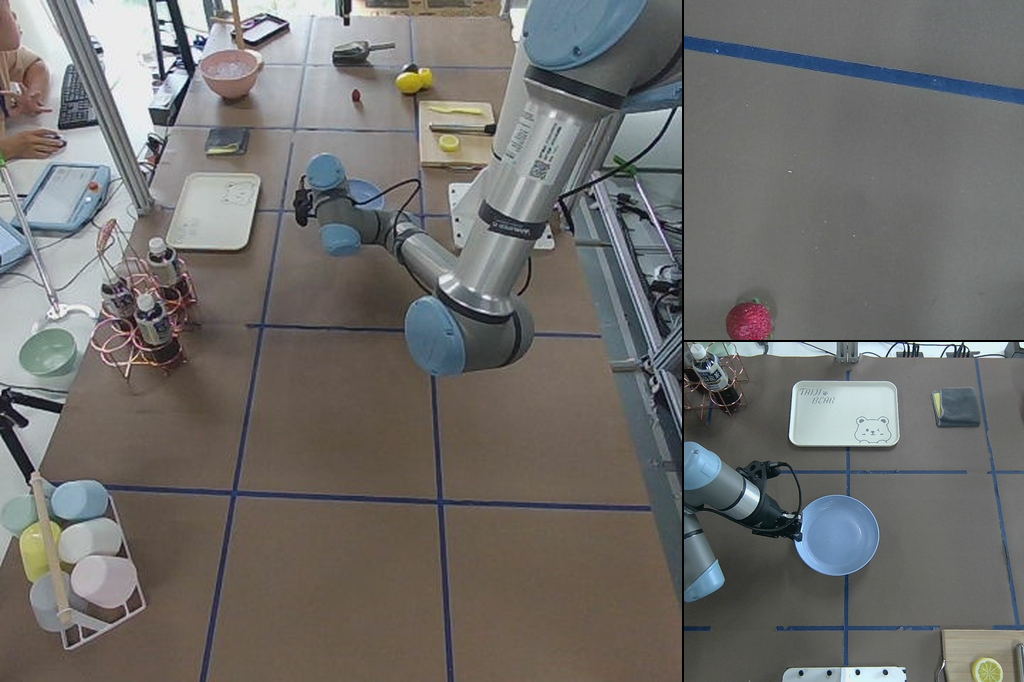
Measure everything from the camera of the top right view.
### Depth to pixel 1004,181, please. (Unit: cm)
The depth is 32.0 centimetres.

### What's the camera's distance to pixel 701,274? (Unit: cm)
That's 35.6 centimetres.

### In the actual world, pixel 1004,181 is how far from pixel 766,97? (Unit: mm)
~181 millimetres

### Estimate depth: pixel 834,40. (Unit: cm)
Around 34.3 centimetres.

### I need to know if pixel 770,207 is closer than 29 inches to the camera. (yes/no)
yes

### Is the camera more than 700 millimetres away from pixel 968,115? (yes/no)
no

